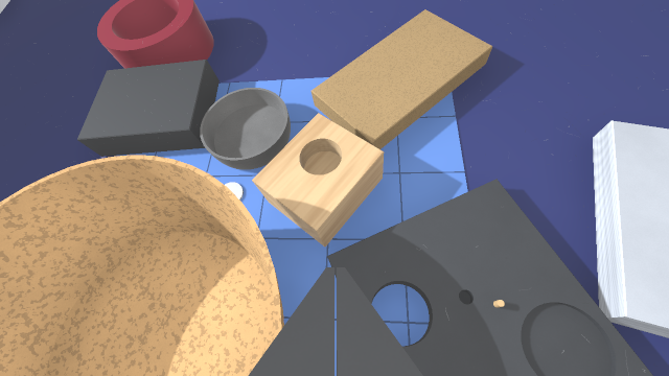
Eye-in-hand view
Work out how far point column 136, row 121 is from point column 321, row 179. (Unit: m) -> 0.196 metres
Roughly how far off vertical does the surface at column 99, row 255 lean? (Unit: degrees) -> 15°
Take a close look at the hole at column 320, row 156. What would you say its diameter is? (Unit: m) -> 0.033 metres
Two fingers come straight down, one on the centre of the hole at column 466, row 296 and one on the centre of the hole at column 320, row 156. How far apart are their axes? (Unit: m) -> 0.139 metres
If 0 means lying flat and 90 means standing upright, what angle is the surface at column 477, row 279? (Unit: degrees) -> 0°
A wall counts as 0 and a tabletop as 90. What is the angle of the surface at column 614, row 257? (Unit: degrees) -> 0°
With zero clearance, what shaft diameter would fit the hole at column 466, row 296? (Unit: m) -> 0.009 metres
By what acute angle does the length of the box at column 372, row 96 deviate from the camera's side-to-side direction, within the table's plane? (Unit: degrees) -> 40°
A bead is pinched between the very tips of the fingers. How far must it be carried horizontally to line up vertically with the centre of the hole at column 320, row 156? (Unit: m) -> 0.107 metres
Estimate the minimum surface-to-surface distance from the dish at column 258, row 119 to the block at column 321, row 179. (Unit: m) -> 0.023 metres
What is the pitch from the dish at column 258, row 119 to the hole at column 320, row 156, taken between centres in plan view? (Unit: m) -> 0.094 metres
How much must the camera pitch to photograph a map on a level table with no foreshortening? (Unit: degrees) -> 27°
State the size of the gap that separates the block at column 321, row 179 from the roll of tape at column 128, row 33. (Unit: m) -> 0.191 metres
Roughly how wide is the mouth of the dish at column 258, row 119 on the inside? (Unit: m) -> 0.079 metres
